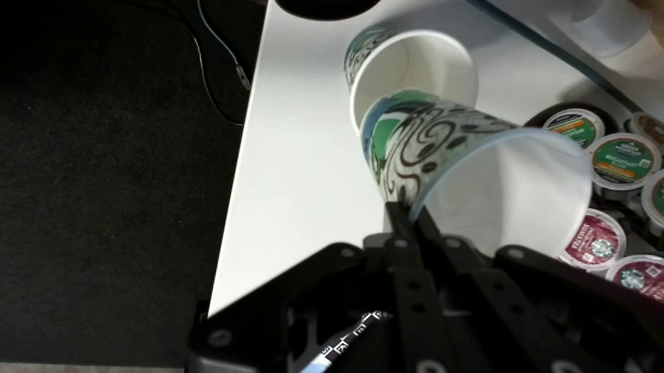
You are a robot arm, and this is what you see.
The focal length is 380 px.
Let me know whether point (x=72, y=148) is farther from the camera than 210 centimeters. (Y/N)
N
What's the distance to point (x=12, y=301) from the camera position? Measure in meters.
About 1.443 meters
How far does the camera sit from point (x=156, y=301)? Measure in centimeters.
About 154.0 centimeters
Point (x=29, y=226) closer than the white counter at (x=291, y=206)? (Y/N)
N
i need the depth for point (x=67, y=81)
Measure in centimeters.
About 108.8 centimeters
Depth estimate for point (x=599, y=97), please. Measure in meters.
About 0.390 meters
